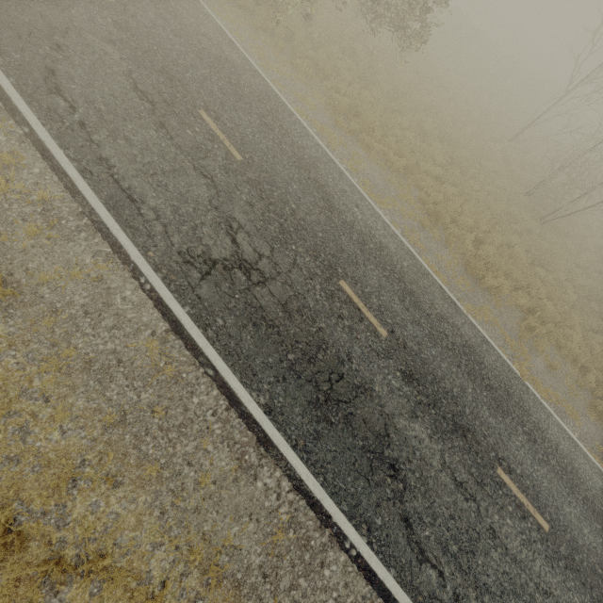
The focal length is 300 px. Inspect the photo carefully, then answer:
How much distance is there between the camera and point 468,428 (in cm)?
736

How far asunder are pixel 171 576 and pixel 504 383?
30.1 ft

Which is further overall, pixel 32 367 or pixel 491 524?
pixel 491 524

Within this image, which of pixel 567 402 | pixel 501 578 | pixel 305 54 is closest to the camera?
pixel 501 578

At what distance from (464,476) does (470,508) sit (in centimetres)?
59

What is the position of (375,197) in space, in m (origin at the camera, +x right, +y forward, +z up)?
(2.58, 10.52, 3.63)

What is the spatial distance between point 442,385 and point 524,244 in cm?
1050

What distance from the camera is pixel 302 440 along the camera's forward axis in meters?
5.52

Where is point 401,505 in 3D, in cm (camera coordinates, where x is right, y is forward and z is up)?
(193, 579, -392)

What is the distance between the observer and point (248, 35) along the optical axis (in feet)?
37.5

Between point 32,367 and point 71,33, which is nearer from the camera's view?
point 32,367

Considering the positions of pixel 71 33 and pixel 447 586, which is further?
pixel 71 33

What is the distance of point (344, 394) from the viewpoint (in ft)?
20.5

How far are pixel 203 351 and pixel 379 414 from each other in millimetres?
3845

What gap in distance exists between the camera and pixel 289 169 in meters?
8.63

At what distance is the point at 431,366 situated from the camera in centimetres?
773

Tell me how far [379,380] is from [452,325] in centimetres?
366

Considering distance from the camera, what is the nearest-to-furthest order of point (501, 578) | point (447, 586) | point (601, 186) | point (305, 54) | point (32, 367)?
point (32, 367) → point (447, 586) → point (501, 578) → point (305, 54) → point (601, 186)

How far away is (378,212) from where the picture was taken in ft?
32.5

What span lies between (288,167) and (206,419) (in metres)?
6.95

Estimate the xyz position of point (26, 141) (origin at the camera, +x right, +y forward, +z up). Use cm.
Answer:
(-527, 579, 306)

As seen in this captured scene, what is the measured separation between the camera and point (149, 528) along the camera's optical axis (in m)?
4.21

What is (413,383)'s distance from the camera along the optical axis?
7.18 metres
